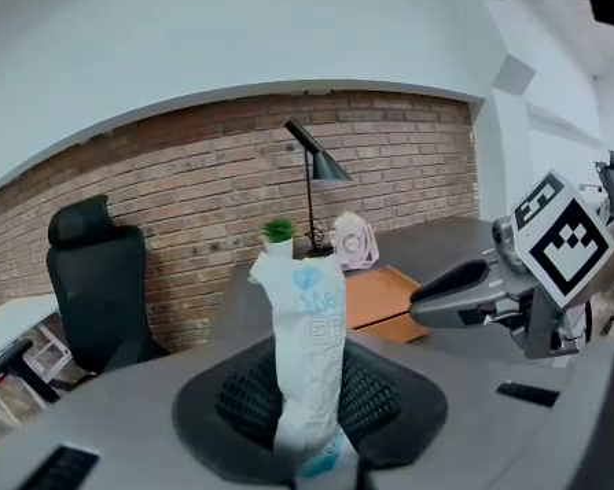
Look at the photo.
- farther from viewpoint the surface at <426, 258> vs the surface at <480, 227>: The surface at <480, 227>.
- the surface at <462, 105> depth (from camera): 92.0 centimeters.
- the surface at <238, 72> distance from lens: 58.6 centimeters.
- range the surface at <480, 227> to the surface at <426, 258>: 46.3 centimeters.
